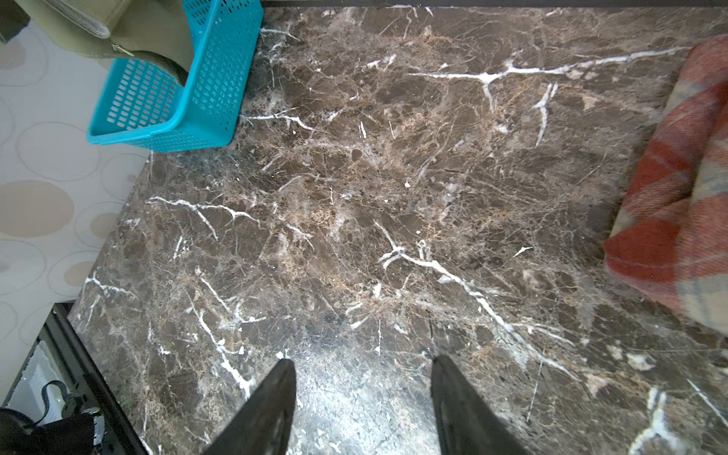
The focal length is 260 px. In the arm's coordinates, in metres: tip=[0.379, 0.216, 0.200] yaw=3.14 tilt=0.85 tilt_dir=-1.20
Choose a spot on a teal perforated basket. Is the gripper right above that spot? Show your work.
Teal perforated basket: at (157, 134)
Going straight down, the gripper lands at: (431, 332)
Error right in the picture ≈ -0.338 m
Error up in the picture ≈ 0.242 m
Picture right, in the arm's axes = (cos(yaw), sin(yaw)) = (cos(3.14), sin(3.14)) = (-1.000, 0.002)
Picture up, in the arm's axes = (-sin(yaw), cos(yaw)) = (-0.002, -1.000)
Move = error right · picture right + error up · picture up = -0.338 · (-1.000, 0.002) + 0.242 · (-0.002, -1.000) = (0.338, -0.243) m
Goal = tip + move = (0.379, 0.216) + (0.338, -0.243) = (0.717, -0.027) m
Length of the move = √(0.338² + (-0.243)²) = 0.416 m
Lined up (within 0.02 m)? 0.416 ≥ 0.02, so no
